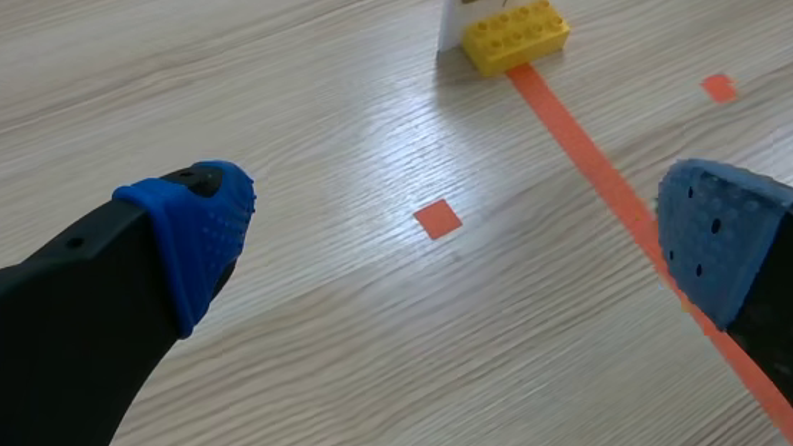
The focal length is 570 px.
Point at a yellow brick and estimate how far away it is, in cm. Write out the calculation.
Position in the image: (518, 36)
Edge pixels: (468, 55), (563, 18)
Size in the image = sqrt((563 - 468)^2 + (55 - 18)^2) = 102 px
True size ≈ 6.8 cm
Distance = focal length * true size / size in the image = 570 * 6.8 / 102 = 38.0 cm
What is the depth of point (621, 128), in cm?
35.2
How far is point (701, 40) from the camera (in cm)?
38.9
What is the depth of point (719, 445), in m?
0.264
